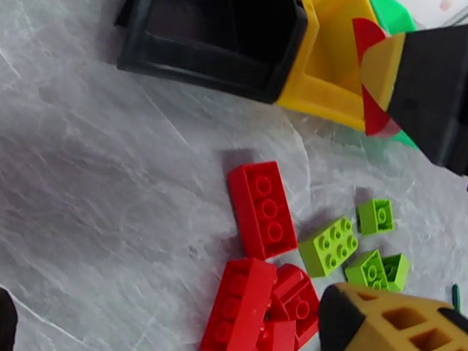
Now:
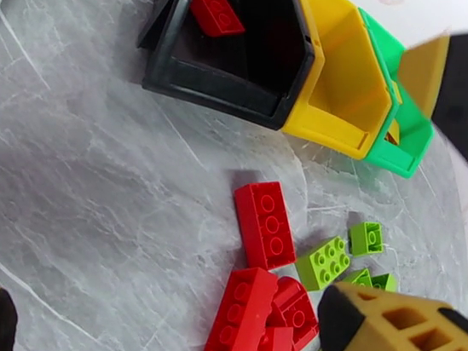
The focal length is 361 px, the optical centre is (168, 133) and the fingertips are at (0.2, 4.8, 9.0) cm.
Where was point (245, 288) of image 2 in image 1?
[241, 281]
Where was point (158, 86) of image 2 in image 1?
[134, 65]
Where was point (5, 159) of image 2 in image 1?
out of view
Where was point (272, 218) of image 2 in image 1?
[269, 201]
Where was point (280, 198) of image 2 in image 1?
[278, 178]
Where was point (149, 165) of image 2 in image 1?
[131, 151]
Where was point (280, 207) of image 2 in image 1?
[277, 189]
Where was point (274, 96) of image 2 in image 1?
[266, 68]
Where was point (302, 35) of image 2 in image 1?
[292, 0]
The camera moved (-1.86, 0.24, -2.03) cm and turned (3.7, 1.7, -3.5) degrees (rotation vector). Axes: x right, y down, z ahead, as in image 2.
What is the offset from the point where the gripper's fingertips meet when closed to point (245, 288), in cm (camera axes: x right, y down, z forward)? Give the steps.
In image 1: (241, 281)
Lens distortion: too large to triangulate
Depth ≈ 21.5 cm
Right of the camera ≈ 5.0 cm
Down from the camera ≈ 10.2 cm
Offset = (right, down, depth) - fingertips = (5.0, 10.2, 21.5) - (0.2, 4.8, 9.0) = (4.8, 5.4, 12.5) cm
Between the fingers? no
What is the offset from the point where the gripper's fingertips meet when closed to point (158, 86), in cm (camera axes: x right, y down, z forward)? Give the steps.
In image 1: (134, 65)
Lens distortion: small
With the camera's turn undone = (134, 65) rotated by (-3.7, -1.7, 3.5) degrees = (127, 86)
Parallax in x = 127 - 158 = -31 px
Pixels from centre = 127 - 168 = -41 px
Depth = (focal length × move right - pixels from centre × move ahead) / parallax = (361 × (-1.86) - (-41) × (-2.03)) / (-31) = (-671.46 - 83.23) / (-31) = -754.69 / (-31) = 24.3 cm
Right of the camera = (x - centre x) × depth / focal length = (158 - 168) × 24.3 / 361 = -0.7 cm
Down from the camera = (y - centre y) × depth / focal length = (86 - 133) × 24.3 / 361 = -3.2 cm
Offset = (right, down, depth) - fingertips = (-0.7, -3.2, 24.3) - (0.2, 4.8, 9.0) = (-0.9, -8.0, 15.3) cm
Between the fingers? no
